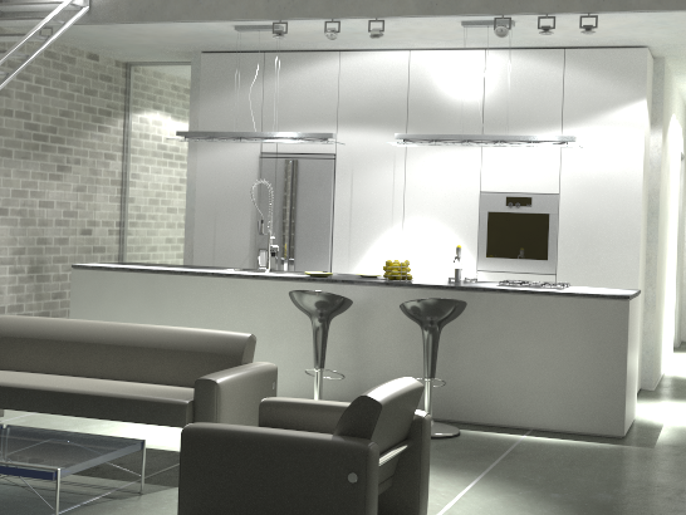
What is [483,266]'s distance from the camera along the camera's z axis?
32.2 ft

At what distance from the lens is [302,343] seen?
27.5ft

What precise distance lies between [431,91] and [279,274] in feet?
8.01

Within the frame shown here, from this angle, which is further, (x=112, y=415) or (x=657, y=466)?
(x=657, y=466)

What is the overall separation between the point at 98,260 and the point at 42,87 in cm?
195

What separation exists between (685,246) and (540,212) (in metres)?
5.79

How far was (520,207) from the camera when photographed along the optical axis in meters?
9.69

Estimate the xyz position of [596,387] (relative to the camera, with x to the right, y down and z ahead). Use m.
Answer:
(1.74, 0.89, 7.64)

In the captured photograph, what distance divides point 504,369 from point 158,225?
4990mm

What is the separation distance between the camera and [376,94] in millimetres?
10129

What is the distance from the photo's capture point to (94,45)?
35.0 ft

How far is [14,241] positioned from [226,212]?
1947 mm

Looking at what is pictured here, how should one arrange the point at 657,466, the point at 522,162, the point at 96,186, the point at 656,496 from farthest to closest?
1. the point at 96,186
2. the point at 522,162
3. the point at 657,466
4. the point at 656,496

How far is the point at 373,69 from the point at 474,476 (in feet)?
15.9

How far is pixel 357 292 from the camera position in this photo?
8.21 m

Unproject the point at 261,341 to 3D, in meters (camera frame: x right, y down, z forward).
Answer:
(-0.61, 0.63, 8.48)

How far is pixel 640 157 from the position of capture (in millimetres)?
9349

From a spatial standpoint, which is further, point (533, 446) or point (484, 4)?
point (484, 4)

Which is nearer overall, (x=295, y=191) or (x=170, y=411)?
(x=170, y=411)

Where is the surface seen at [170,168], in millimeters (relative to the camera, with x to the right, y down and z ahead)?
(-1789, -922, 11584)

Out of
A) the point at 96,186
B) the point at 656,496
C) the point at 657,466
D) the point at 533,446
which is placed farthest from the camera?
the point at 96,186

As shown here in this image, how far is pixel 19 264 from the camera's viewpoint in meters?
10.2

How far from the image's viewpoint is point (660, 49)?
949 cm
